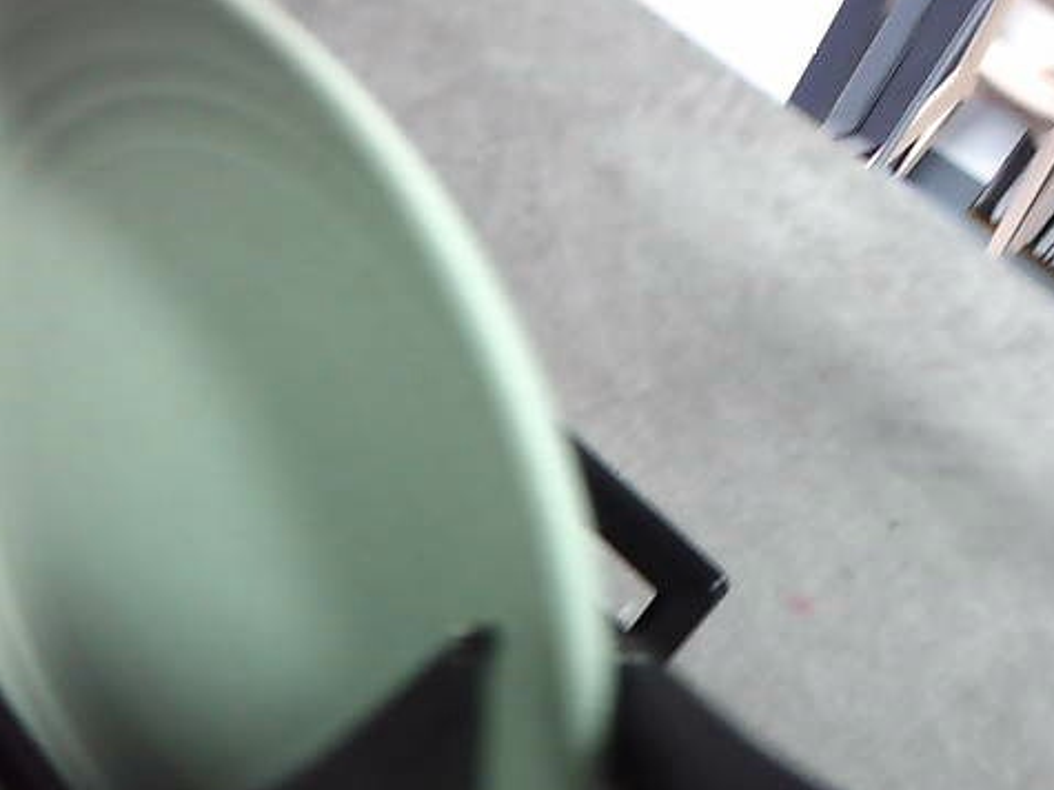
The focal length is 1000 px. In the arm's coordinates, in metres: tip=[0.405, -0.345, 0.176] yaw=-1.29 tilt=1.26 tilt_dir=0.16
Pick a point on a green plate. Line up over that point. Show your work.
Green plate: at (187, 409)
Going straight down, the gripper lands at: (546, 660)
Gap right in the image: about -0.059 m
Gap up in the image: about 0.053 m
Image right, in the arm's axes = (cos(yaw), sin(yaw)) = (cos(-1.29), sin(-1.29)) = (0.277, -0.961)
Image up, in the arm's axes = (-sin(yaw), cos(yaw)) = (0.961, 0.277)
Move = gap right * image right + gap up * image up = -0.059 * (0.277, -0.961) + 0.053 * (0.961, 0.277) = (0.035, 0.071) m
New position = tip + move = (0.405, -0.345) + (0.035, 0.071) = (0.440, -0.274) m
Distance to move = sqrt(0.035^2 + 0.071^2) = 0.079 m
Lined up already (within 0.02 m)? 0.079 >= 0.02, so no
